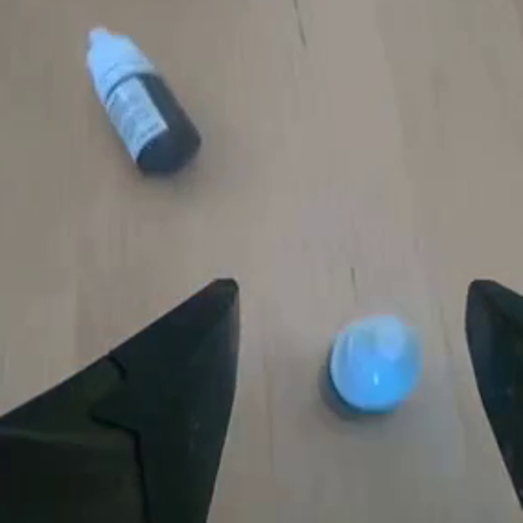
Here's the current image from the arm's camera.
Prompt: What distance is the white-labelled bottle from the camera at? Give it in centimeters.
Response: 15.8

